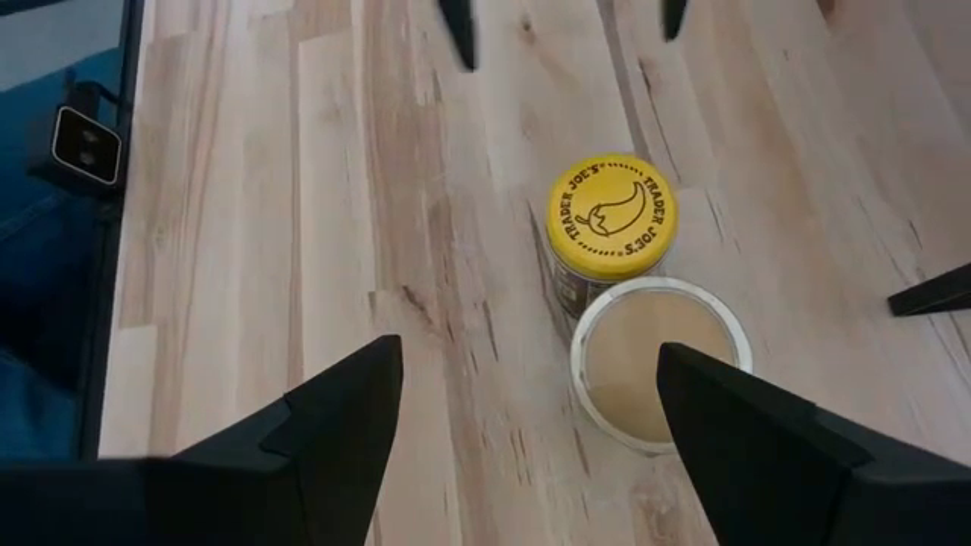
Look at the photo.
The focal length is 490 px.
Operator: Looking at the image, how far left or right of the fingertips is the yellow jar seen at (612, 213)?
Robot: 0.035 m to the right
Operator: Which one, up or down in the camera frame, makes the tool point straight at the yellow jar seen at (612, 213)?
Robot: Up
Operator: Does the tan-lidded jar seen at (656, 310) lie on the left-hand or right-hand side of the gripper?
Robot: Right
Operator: remaining fingertip advance to the tan-lidded jar seen at (656, 310)?
Robot: 0.058 m
Operator: Tell me how much farther the gripper must advance to line up with the yellow jar seen at (612, 213).
Robot: 0.081 m
